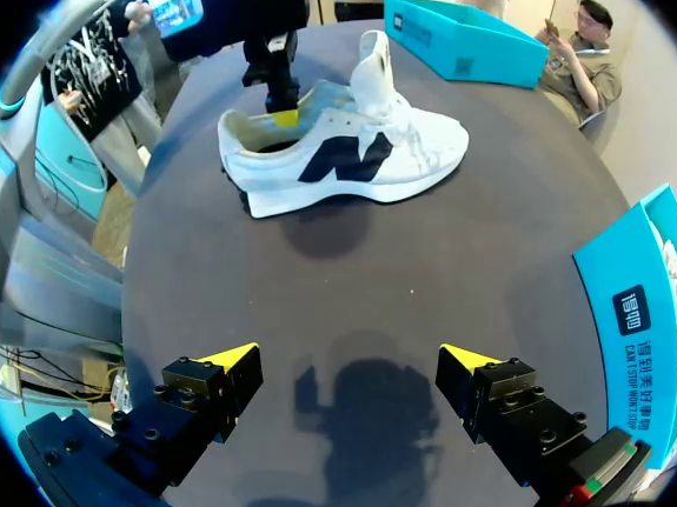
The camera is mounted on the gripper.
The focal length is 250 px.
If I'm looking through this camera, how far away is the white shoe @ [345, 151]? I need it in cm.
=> 22.4 centimetres
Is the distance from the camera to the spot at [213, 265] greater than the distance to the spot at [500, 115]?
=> no
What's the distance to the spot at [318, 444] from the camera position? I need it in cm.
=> 18.7 centimetres
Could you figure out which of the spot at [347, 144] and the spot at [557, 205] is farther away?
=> the spot at [557, 205]
